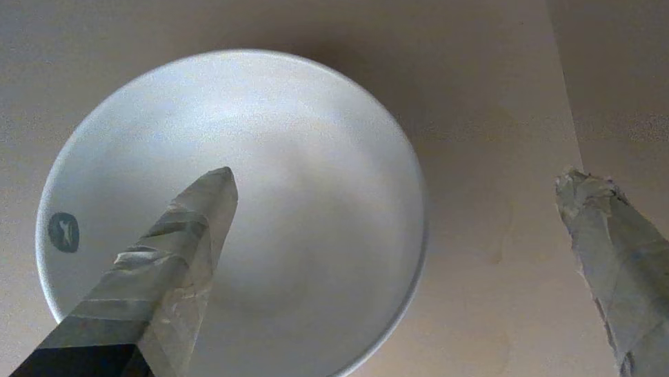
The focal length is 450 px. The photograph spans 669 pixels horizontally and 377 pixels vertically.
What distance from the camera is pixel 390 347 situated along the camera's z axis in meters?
0.181

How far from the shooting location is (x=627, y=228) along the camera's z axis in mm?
90

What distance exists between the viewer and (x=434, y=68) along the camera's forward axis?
24.2cm

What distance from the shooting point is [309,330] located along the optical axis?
15.9cm

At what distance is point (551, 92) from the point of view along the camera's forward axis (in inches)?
9.45

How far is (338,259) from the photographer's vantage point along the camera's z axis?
0.583 ft

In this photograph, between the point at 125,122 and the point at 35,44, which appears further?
the point at 35,44

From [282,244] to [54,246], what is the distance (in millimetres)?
80

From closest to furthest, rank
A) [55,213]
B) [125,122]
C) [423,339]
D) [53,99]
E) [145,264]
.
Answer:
[145,264] → [55,213] → [125,122] → [423,339] → [53,99]

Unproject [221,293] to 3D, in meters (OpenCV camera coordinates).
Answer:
(-0.044, 0.042, 0.178)

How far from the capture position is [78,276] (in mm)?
134

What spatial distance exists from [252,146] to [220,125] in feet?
0.051

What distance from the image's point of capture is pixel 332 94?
166 mm

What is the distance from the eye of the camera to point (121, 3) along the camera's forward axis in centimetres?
24.5

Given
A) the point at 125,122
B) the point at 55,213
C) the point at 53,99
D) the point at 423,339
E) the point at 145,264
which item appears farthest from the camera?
the point at 53,99

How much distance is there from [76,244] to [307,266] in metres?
0.081

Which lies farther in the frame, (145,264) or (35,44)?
(35,44)

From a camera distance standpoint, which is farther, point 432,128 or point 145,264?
point 432,128

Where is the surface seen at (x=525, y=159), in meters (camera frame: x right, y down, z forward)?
(0.097, -0.015, 0.222)

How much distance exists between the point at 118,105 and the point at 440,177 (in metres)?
0.139

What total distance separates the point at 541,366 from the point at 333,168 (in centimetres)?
12.2

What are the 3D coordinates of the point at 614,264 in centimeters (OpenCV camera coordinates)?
(5.8, 1.6, 8.7)

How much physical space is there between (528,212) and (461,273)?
0.048 m
